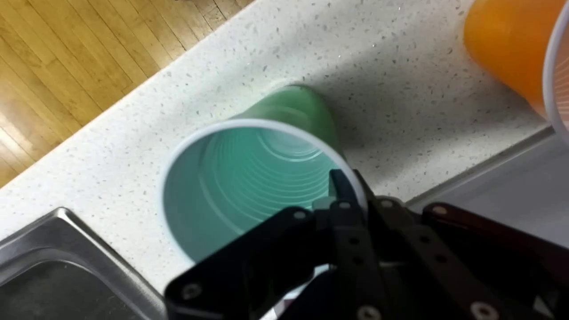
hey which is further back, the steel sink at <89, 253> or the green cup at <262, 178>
It's the steel sink.

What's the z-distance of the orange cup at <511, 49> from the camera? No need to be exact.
Roughly 6 inches.

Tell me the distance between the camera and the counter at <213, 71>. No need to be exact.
Its depth is about 9 inches.

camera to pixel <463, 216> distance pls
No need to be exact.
I'd estimate 5 inches.

